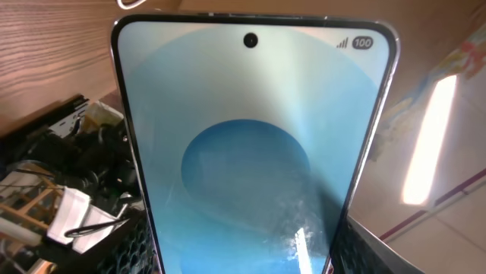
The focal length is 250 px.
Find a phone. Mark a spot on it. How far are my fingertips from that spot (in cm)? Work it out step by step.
Where the fingertips would meet: pixel (241, 225), depth ≈ 9.5 cm
Phone: pixel (254, 90), depth ≈ 6.6 cm
Ahead = object depth - fingertip depth = 6.6 - 9.5 = -2.9 cm
Right of the fingertips ≈ 0.4 cm
Down from the fingertips ≈ -4.6 cm
Straight-line distance = √(ahead² + right² + down²) = √((-2.9)² + 0.4² + (-4.6)²) = 5.5 cm
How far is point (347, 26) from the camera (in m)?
0.058
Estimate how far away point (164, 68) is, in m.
0.065
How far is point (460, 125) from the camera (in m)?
1.891
